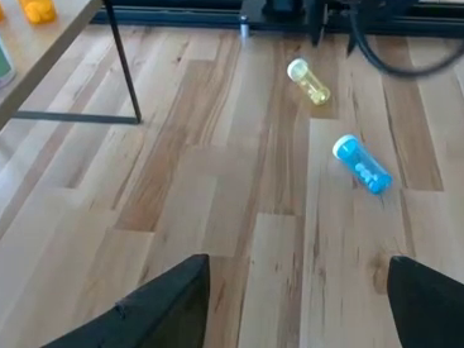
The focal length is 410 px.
To keep a napkin apart from the small blue bottle located at column 349, row 151, which side of the photo, left or right, should it be placed on?
Left.
Which side of centre would the small blue bottle located at column 349, row 151 appear on in a copy of this photo wrongly mirrored left-to-right once, left or right?
Left.
